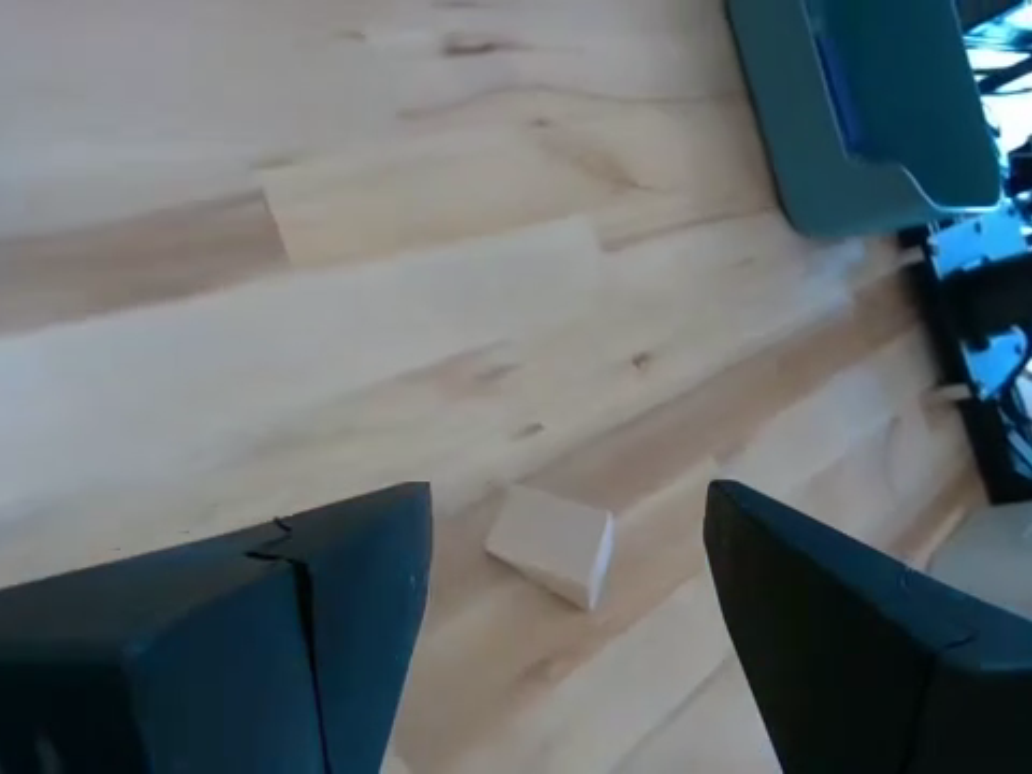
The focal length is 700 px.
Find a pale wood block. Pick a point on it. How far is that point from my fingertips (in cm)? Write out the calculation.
Where the fingertips would meet: pixel (570, 516), depth: about 11.0 cm
Pale wood block: pixel (551, 545), depth: about 25.6 cm
Forward = object depth - fingertip depth = 25.6 - 11.0 = 14.6 cm
Right of the fingertips: about 0.7 cm
Down from the fingertips: about 3.6 cm
Straight-line distance = sqrt(forward^2 + right^2 + down^2) = sqrt(14.6^2 + 0.7^2 + 3.6^2) = 15.1 cm
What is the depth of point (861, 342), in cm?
45.2
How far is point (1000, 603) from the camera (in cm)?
41.1
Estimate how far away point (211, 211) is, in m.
0.219
